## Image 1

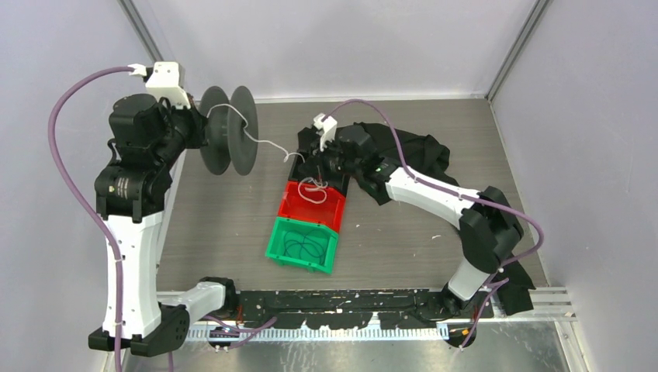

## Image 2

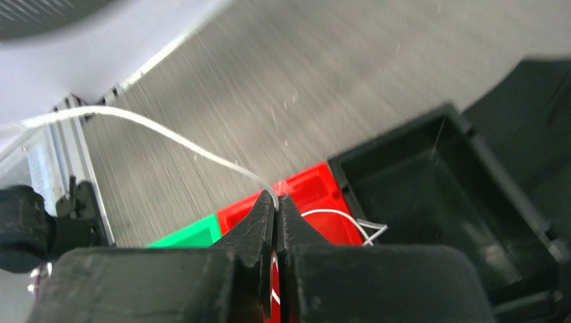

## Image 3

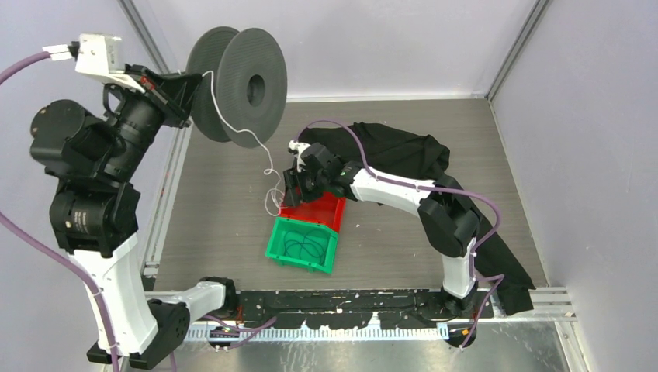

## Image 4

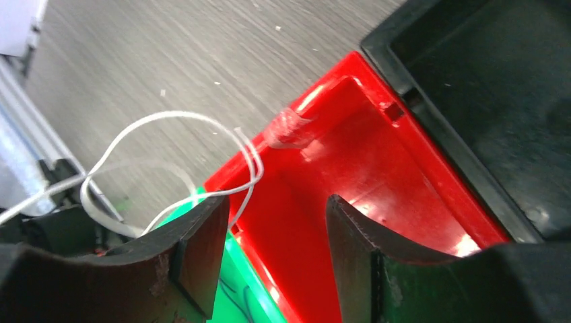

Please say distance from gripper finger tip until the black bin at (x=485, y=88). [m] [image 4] Approximately 0.142 m
